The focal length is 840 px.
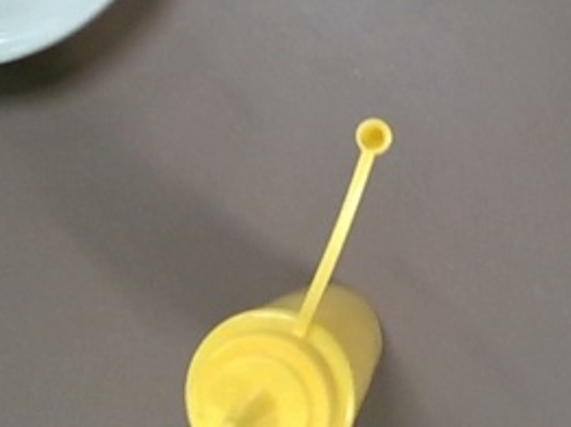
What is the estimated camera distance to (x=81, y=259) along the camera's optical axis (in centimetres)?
39.6

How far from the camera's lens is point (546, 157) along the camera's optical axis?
359 mm

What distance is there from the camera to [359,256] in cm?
37.1

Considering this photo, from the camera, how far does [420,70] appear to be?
37.0 cm

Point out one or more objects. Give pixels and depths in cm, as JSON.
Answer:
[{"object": "yellow squeeze bottle", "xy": [281, 386], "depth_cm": 22.0}]

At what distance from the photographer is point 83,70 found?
0.400m

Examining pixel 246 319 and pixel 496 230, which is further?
pixel 496 230

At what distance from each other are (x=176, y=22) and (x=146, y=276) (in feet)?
0.391

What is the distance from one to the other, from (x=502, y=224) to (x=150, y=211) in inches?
6.23

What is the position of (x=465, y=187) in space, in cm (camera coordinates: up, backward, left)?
(1.2, -36.4, -7.8)

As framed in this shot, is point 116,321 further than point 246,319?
Yes

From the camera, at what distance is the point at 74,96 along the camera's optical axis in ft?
1.313

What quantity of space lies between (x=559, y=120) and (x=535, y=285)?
0.072 m

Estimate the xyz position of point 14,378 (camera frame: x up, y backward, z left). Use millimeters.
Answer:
(-76, -399, 126)

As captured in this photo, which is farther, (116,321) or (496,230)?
(116,321)

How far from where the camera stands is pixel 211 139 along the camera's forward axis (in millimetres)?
387

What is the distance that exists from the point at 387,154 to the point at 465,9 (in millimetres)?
74

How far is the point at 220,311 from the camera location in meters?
0.382
